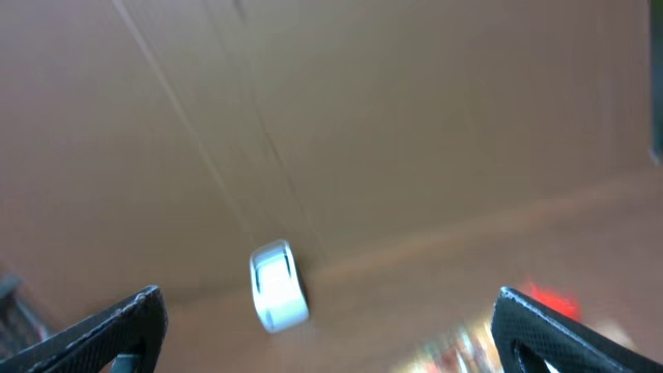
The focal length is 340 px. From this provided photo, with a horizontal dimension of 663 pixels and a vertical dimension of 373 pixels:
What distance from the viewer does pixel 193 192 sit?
720mm

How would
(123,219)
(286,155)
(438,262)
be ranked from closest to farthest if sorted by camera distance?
(438,262), (286,155), (123,219)

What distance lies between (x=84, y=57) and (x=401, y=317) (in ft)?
2.397

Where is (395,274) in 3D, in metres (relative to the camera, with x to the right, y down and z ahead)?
(0.125, 0.167, 0.628)

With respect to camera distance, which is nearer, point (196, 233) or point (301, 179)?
point (301, 179)

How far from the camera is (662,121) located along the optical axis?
59.6 cm

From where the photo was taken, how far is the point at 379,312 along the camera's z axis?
1.837 feet

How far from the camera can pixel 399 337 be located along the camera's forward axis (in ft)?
1.643

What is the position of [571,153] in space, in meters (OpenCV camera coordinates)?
(0.463, -0.059, 0.635)

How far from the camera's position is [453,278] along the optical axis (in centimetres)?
56.4

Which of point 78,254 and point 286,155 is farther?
point 78,254

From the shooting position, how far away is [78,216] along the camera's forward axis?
764mm

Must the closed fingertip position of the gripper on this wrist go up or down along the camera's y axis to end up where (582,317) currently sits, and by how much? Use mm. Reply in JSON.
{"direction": "down", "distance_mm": 133}

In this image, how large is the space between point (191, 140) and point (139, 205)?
0.689 feet

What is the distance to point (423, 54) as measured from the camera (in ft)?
1.902

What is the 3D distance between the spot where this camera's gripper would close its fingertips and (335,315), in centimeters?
53.8

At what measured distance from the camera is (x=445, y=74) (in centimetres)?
59.0

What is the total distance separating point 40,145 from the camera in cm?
69.9

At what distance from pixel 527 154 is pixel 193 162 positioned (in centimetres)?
66.3

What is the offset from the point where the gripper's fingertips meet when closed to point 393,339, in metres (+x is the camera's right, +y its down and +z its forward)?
(0.097, 0.197, 0.407)

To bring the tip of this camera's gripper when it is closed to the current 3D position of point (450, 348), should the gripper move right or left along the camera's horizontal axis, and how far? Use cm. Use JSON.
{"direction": "right", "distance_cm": 15.1}

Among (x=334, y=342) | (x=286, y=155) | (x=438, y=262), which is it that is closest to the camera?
(x=334, y=342)

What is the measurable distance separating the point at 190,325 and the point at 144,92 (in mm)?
499

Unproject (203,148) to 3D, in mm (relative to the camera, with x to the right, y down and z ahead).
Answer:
(-252, -73, 678)

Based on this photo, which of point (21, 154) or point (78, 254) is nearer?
point (21, 154)

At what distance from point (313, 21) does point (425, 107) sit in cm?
24.9

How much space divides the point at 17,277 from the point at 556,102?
4.235 ft
